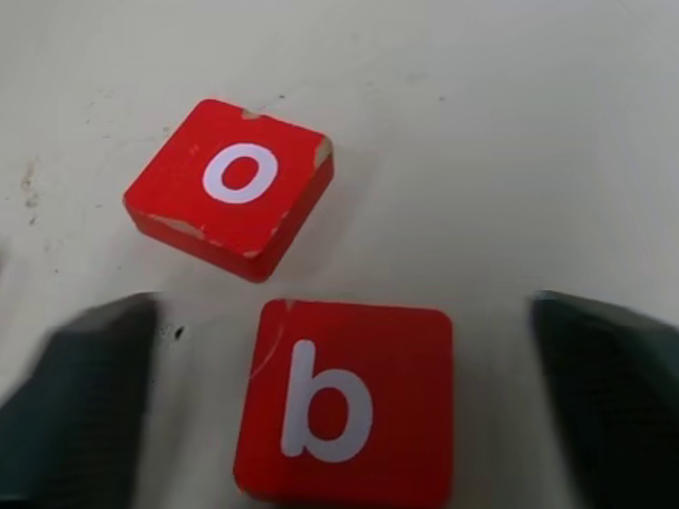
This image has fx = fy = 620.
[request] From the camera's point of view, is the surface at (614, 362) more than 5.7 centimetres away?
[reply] yes
